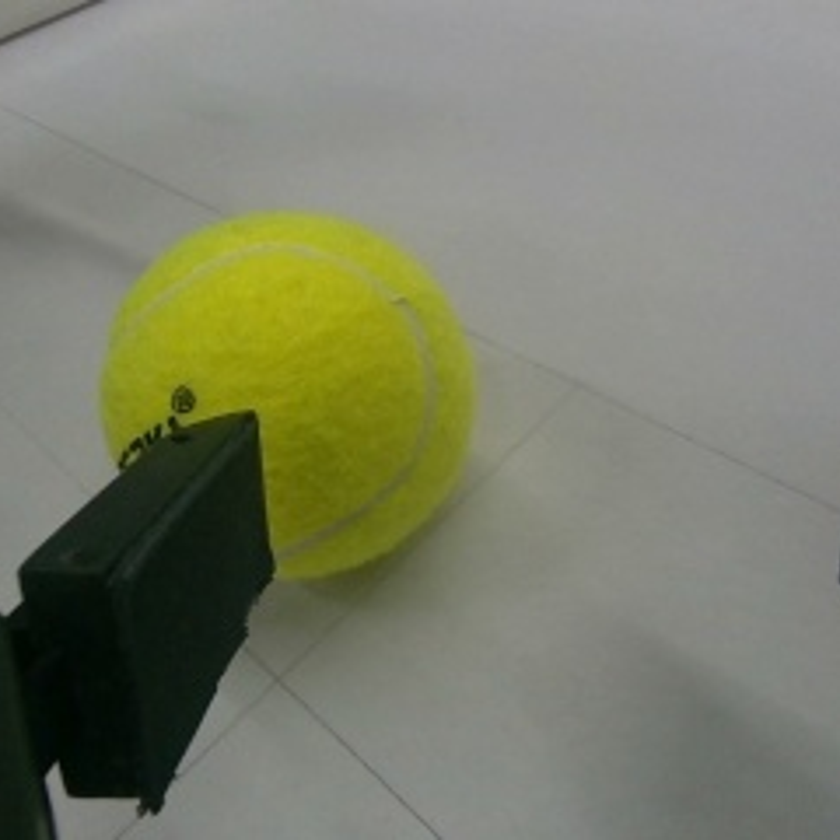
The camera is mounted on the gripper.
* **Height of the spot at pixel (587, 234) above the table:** 0.00 meters
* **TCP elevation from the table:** 0.04 meters
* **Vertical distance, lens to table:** 0.13 meters
